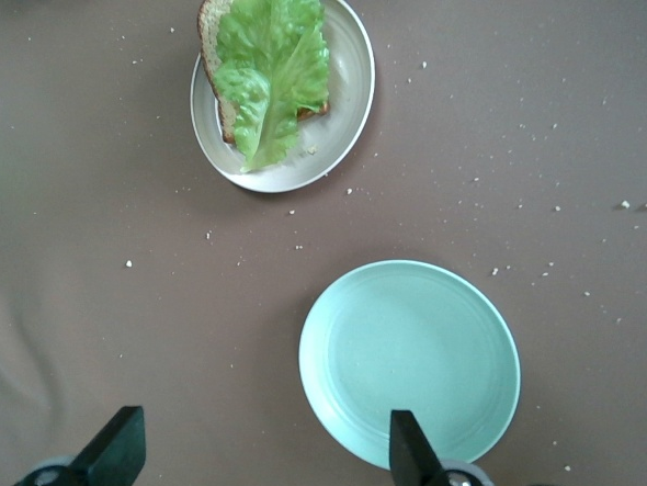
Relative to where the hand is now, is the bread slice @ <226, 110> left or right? Pretty sure it's left.
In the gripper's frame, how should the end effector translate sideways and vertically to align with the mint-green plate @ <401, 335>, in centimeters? It's 11.1cm to the right and 3.4cm down in the gripper's frame.
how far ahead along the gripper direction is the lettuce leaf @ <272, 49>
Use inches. 10.3in in the pointing direction.
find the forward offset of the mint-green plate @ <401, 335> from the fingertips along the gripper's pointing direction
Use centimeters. Around 23.5cm forward.
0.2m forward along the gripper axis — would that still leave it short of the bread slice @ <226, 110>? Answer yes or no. yes
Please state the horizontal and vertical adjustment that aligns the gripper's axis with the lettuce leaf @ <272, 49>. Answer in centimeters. To center the lettuce leaf @ <272, 49> on the tool axis, the gripper moves 1.2cm to the left and 23.4cm up.
